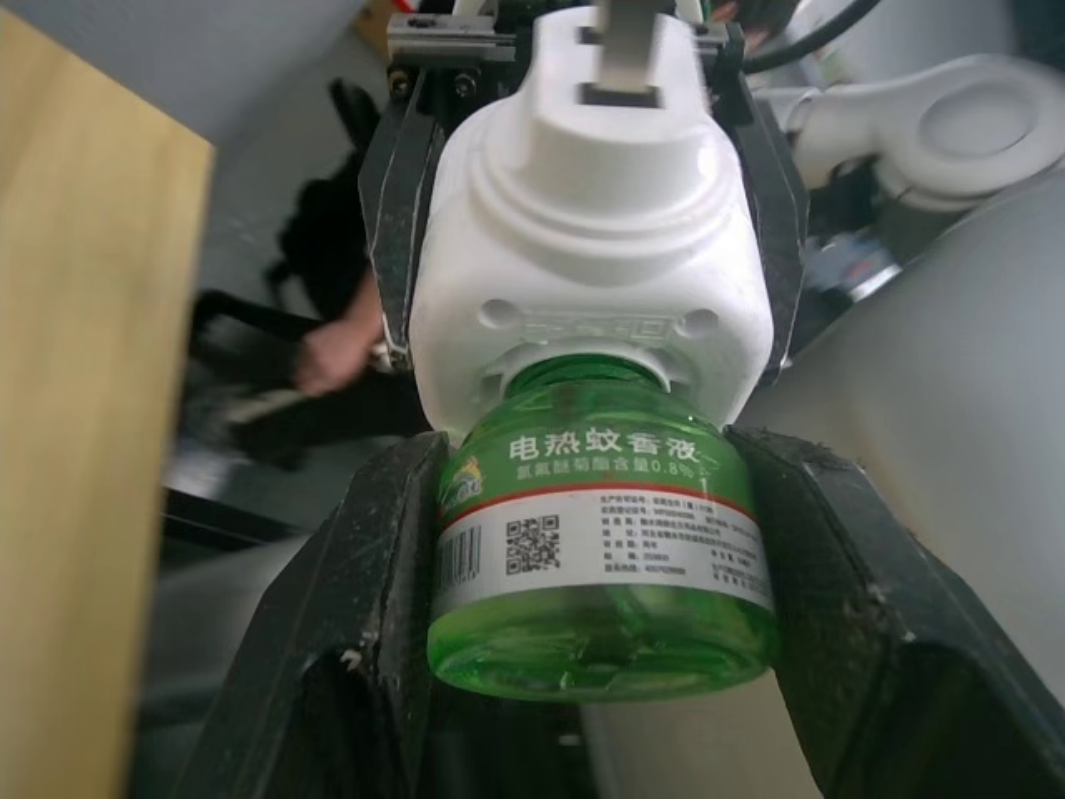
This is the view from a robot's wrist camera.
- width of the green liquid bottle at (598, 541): 3.4 cm
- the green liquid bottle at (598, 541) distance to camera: 6.6 cm
